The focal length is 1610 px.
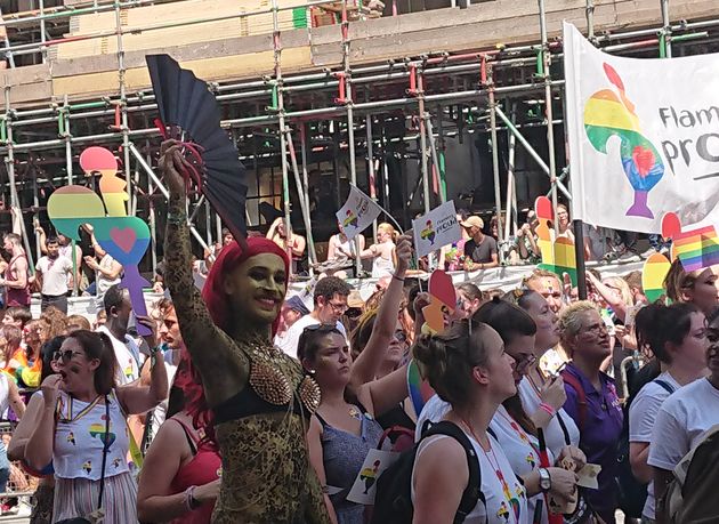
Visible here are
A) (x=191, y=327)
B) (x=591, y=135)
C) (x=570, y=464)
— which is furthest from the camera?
(x=591, y=135)

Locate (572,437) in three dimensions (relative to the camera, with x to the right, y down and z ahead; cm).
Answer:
(80, 66, 609)

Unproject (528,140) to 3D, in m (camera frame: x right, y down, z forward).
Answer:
(2.24, -1.60, 21.28)

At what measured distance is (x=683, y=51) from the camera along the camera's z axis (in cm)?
1888

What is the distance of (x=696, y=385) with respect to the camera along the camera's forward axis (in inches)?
221

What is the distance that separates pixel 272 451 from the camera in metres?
4.58

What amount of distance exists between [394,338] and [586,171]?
4595 millimetres

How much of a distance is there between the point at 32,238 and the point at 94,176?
10.6 feet

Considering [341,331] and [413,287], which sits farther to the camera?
[413,287]

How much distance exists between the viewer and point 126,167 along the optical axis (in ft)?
69.9

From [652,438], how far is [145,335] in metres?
2.48

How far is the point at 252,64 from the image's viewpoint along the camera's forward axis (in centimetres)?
2089

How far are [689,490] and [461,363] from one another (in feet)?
3.65

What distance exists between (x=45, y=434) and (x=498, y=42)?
44.5 ft

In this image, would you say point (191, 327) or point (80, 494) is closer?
point (191, 327)

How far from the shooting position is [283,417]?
183 inches

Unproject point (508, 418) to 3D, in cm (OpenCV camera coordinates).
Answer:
(51, 54, 557)

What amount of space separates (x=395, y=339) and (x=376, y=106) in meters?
13.7

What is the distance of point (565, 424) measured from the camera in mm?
6121

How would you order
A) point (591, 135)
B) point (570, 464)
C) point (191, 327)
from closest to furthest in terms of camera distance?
point (191, 327)
point (570, 464)
point (591, 135)

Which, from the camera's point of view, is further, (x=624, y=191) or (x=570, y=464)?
(x=624, y=191)

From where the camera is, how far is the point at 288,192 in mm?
21297

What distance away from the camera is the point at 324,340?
5.84 meters
